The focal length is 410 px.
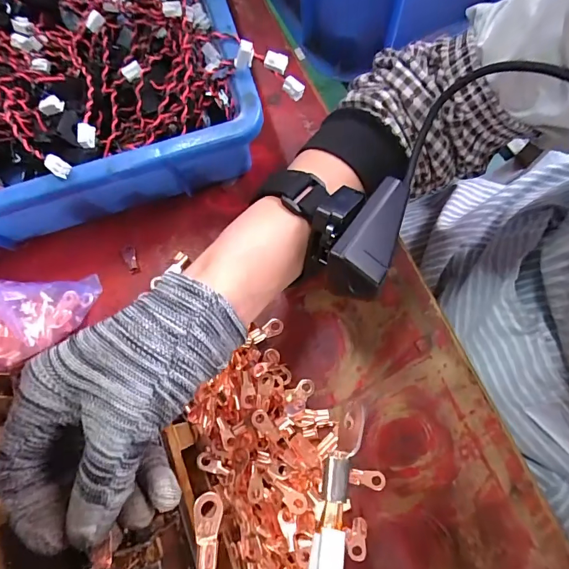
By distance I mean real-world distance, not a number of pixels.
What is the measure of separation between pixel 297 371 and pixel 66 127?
0.801 ft

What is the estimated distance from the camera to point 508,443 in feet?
0.886

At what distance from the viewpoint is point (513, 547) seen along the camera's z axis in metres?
0.254

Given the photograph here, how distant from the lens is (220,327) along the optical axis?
0.186 m

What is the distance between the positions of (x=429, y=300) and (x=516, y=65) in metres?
0.152

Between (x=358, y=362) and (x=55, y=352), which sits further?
(x=358, y=362)

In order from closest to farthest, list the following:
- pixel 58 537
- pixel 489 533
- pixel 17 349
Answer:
pixel 58 537 < pixel 489 533 < pixel 17 349

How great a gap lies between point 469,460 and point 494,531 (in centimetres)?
4.4

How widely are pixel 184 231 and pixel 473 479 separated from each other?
27.6 centimetres

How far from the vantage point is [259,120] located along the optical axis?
261 millimetres

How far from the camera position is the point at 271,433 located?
0.271 m

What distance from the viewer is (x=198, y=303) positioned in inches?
6.96

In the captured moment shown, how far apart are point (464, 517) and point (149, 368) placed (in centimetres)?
22.8

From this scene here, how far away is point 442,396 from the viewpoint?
0.917 ft

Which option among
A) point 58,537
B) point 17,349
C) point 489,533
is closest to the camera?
point 58,537

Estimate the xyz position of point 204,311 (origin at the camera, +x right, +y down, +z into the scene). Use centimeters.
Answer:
(-3.5, 1.2, 17.8)

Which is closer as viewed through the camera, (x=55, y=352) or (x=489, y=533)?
(x=55, y=352)

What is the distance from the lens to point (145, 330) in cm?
17.1

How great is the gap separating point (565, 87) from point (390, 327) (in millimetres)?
171

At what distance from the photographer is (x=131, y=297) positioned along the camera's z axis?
32.0 centimetres

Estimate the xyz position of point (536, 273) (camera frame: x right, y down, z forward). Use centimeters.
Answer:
(22.1, -1.0, 35.7)

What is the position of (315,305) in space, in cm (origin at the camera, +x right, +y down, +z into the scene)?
(2.3, 1.6, 30.2)
